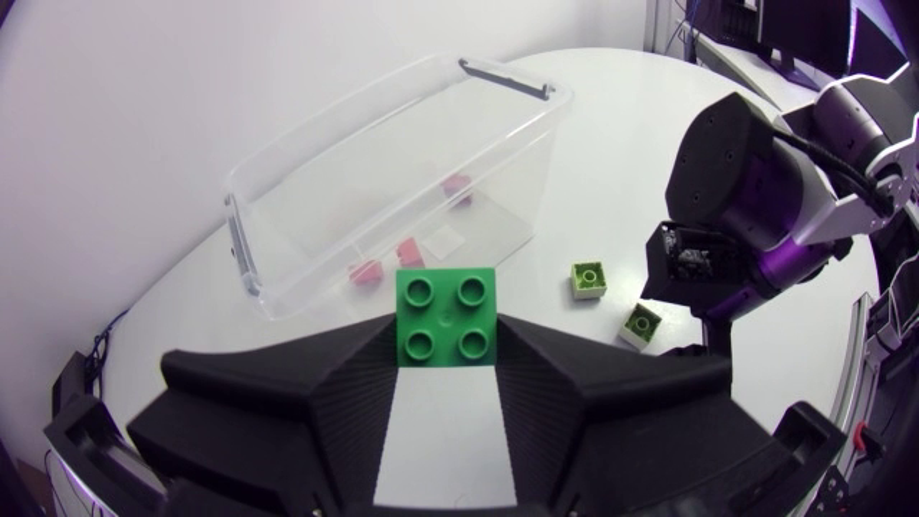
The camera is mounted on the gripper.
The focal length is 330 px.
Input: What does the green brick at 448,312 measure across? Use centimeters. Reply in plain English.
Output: Maybe 3.2 cm.
